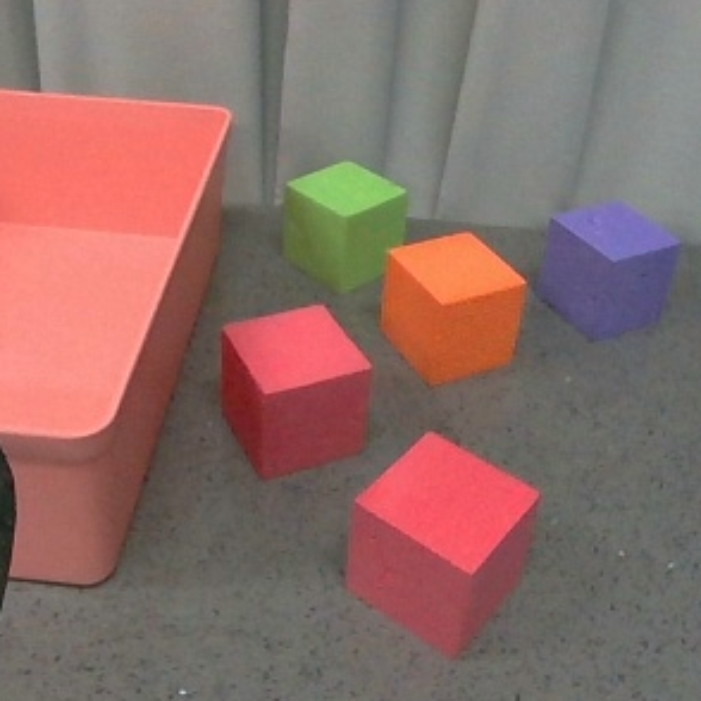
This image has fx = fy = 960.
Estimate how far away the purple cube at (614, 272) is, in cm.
59.7
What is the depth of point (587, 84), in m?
0.658
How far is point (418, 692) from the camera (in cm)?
38.7
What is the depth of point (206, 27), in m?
0.666
